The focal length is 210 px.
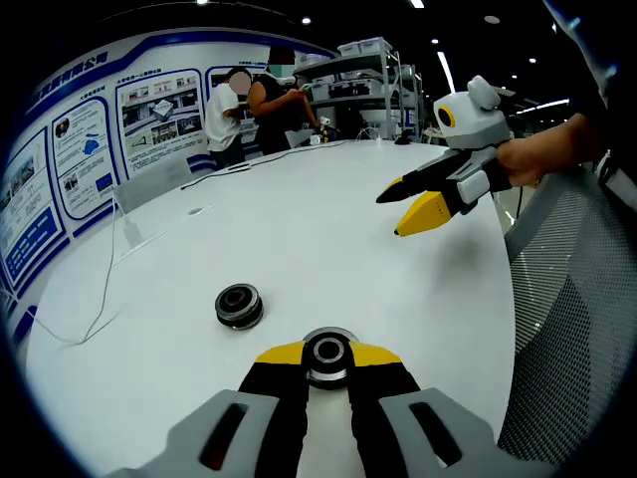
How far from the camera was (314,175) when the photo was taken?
567 mm

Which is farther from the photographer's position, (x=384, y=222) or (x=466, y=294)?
(x=384, y=222)

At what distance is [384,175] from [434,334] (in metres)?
0.461

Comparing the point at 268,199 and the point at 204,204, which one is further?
the point at 204,204

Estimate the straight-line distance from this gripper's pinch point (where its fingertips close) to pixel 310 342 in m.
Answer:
0.016

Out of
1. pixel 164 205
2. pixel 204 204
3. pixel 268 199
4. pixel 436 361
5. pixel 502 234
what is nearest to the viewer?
pixel 436 361

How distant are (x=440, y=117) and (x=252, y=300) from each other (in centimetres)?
26.5

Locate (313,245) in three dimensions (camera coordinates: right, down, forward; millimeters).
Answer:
(-15, 1, 261)

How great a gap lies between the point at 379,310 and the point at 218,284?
0.561ft

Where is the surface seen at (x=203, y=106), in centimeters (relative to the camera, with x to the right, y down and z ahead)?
(-125.1, -142.5, 155.2)

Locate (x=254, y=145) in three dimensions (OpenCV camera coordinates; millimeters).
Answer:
(-864, -1202, 2265)

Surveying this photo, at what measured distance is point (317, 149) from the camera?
1.124 m

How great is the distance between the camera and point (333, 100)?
2076 millimetres

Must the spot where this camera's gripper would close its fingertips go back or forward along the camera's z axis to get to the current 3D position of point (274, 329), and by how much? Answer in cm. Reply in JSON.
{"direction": "forward", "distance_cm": 4.3}

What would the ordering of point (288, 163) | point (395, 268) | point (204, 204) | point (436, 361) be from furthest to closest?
point (288, 163), point (204, 204), point (395, 268), point (436, 361)

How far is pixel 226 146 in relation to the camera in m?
1.558

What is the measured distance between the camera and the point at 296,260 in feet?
0.779

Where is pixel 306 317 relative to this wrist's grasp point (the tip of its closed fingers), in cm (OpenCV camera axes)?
(-2.0, 0.2, 5.3)

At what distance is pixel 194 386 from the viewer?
109 millimetres

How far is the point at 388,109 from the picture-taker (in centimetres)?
178.5

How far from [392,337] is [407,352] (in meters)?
0.017

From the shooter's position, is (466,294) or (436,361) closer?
(436,361)

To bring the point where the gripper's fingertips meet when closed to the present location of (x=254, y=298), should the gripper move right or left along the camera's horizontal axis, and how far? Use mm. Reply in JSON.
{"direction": "left", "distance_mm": 63}

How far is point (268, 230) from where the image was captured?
30.9 centimetres

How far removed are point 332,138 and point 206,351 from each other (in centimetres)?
176.5

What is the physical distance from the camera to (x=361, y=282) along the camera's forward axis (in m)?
0.197

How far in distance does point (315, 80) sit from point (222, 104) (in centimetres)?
169.7
